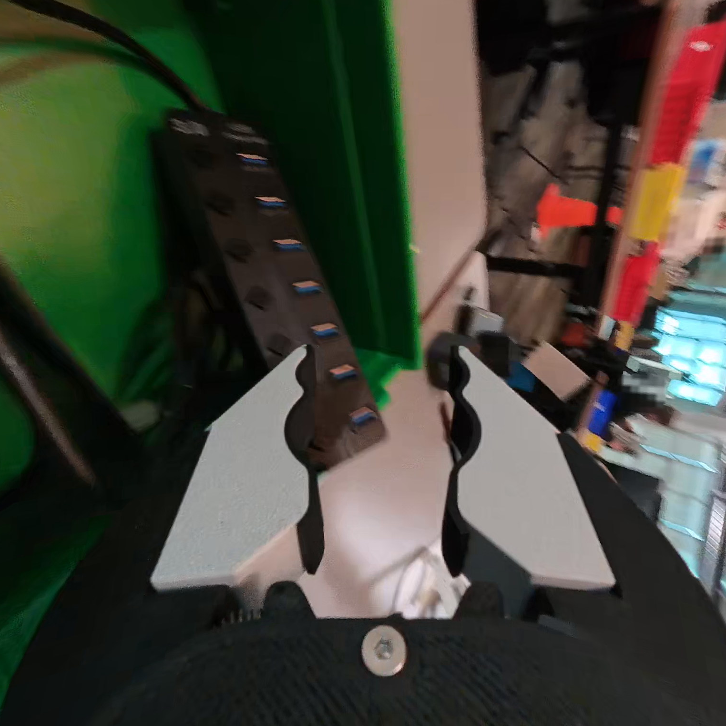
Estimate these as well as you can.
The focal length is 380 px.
the spot at (96, 655) vs the spot at (50, 535) nearer: The spot at (96, 655).
camera range to the spot at (137, 235): 19.4 cm.
the spot at (1, 658) distance from viewpoint: 13.7 cm.
